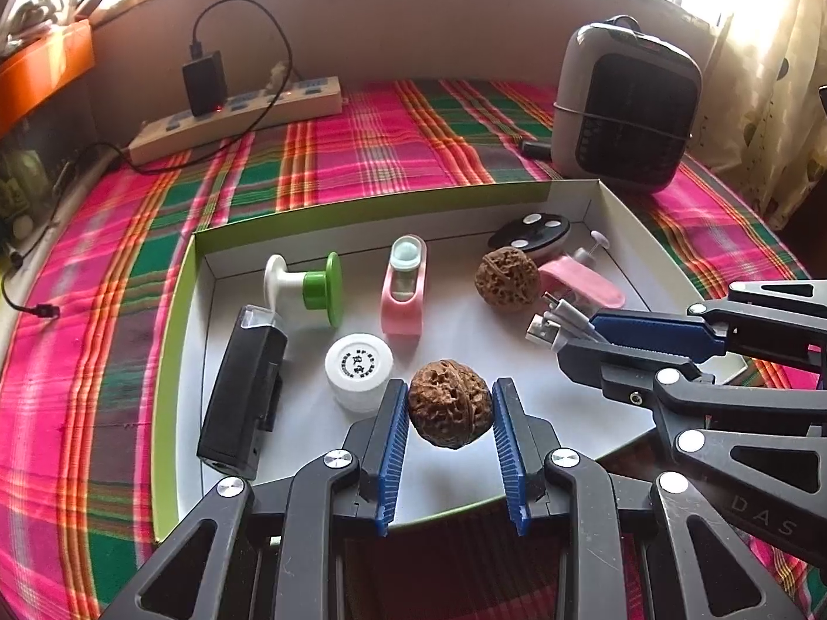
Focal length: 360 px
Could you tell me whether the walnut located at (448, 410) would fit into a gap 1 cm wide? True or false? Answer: False
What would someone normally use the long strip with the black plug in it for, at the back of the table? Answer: It is a power strip, used to supply electricity to several devices from one outlet.
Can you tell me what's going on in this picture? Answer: A gripper with blue-padded jaws holds a walnut over a shallow white box with a green rim, which contains various small items and sits on a colourful plaid cloth, while a second gripper reaches in from the right.
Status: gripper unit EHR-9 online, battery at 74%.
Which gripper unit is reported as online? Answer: The gripper unit reported as online is EHR-9.
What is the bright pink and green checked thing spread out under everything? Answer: It is a plaid cloth covering the table.
